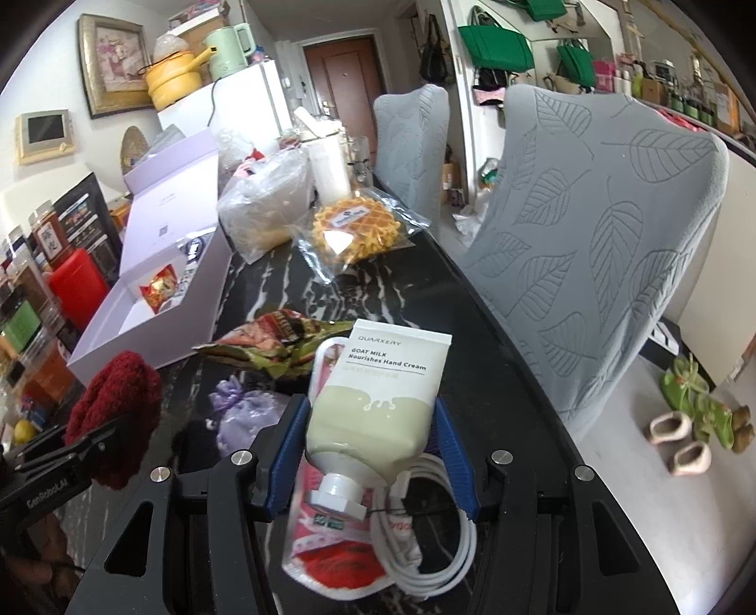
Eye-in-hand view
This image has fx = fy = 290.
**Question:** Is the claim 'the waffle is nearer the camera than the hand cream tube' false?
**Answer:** yes

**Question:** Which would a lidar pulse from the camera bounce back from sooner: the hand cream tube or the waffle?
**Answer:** the hand cream tube

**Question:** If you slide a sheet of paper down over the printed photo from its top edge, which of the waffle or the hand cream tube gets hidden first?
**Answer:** the waffle

